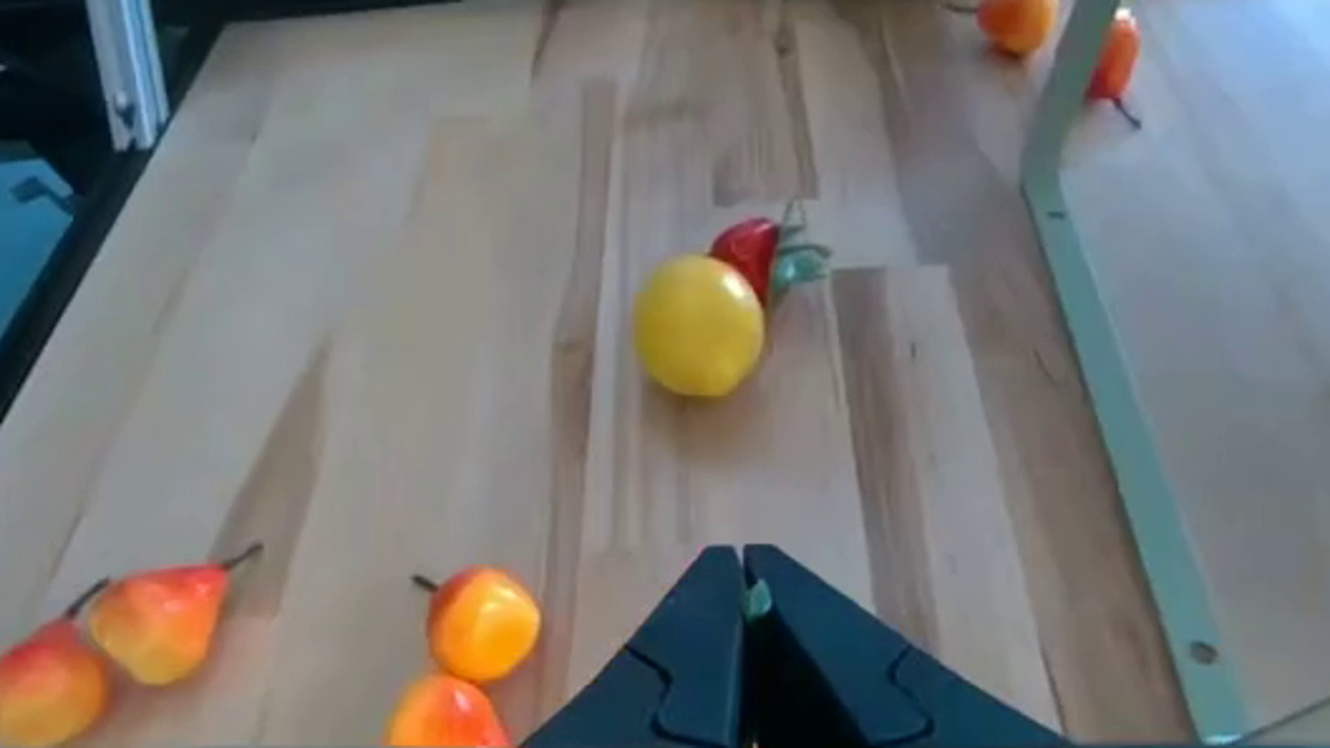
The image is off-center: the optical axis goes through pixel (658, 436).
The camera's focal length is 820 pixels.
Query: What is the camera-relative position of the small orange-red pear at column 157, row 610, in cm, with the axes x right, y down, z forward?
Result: (-14.5, 5.0, 22.8)
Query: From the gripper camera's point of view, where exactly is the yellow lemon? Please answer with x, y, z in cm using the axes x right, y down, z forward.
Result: (0.8, -3.7, 25.8)
